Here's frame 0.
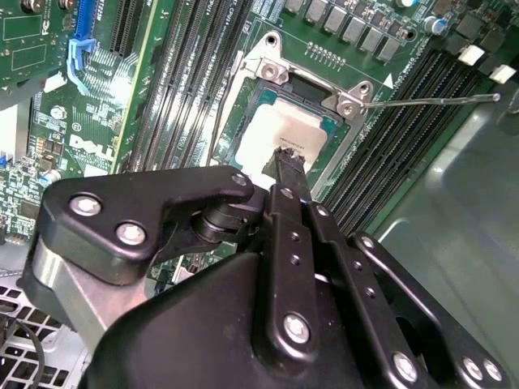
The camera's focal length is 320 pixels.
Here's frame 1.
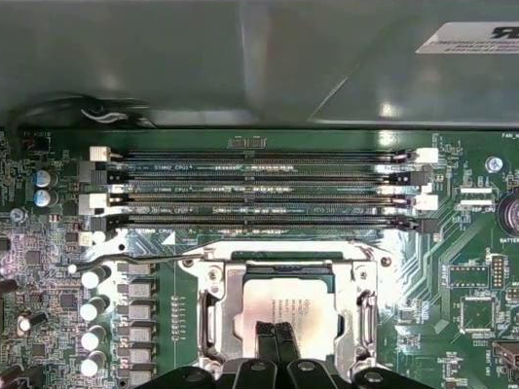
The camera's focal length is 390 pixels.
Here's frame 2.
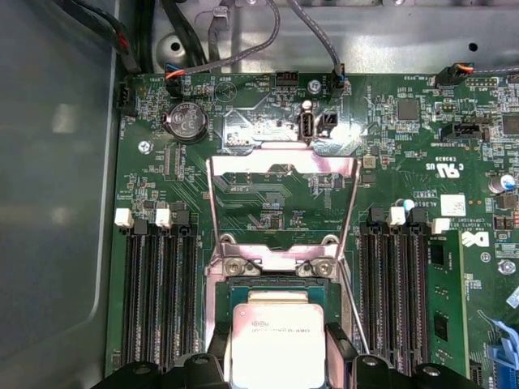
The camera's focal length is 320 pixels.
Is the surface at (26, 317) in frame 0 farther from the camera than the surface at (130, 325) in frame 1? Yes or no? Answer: yes
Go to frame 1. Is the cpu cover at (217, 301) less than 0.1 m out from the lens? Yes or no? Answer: no
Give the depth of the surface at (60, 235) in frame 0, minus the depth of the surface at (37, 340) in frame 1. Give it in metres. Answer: -0.118 m
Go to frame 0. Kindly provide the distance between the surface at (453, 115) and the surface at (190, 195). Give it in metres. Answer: 0.161 m
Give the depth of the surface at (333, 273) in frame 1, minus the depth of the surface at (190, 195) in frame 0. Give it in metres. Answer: 0.085 m
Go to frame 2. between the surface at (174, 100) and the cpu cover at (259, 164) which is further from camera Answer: the surface at (174, 100)
